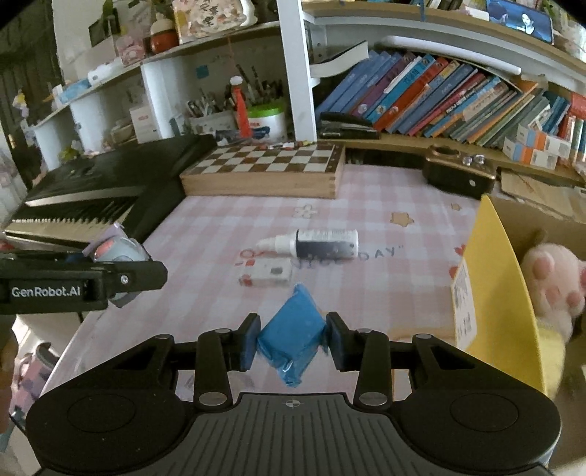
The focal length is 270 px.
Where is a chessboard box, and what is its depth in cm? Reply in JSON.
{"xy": [267, 170], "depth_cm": 41.8}
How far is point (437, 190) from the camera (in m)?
0.416
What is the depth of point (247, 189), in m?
0.442
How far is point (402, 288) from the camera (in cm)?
27.3
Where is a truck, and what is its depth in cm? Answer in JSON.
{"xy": [115, 251], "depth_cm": 14.5}
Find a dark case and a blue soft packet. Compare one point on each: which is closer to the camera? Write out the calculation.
Dark case: pixel (461, 174), depth: about 37.4 cm
Blue soft packet: pixel (290, 335), depth: about 12.1 cm
Depths: 12.1 < 37.4
Answer: blue soft packet
